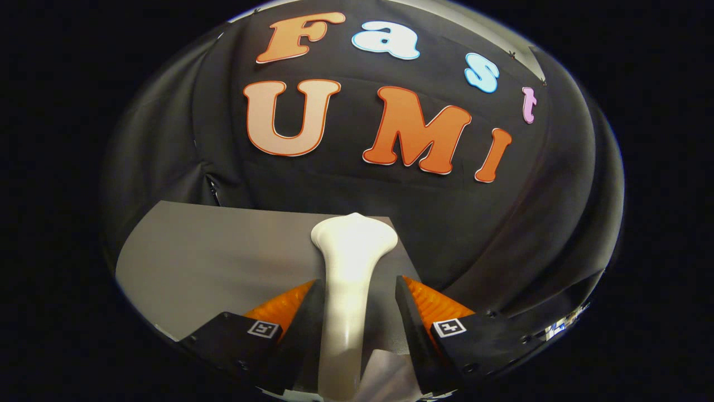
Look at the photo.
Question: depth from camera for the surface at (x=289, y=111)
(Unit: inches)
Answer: around 19 inches

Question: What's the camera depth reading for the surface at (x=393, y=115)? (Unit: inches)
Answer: around 22 inches

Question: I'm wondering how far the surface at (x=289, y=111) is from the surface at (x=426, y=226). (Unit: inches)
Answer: around 34 inches

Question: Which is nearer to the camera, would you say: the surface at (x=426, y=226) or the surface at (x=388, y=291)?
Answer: the surface at (x=388, y=291)

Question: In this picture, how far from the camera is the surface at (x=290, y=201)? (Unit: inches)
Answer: around 30 inches

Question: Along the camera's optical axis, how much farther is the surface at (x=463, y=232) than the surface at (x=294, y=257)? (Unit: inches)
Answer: around 29 inches

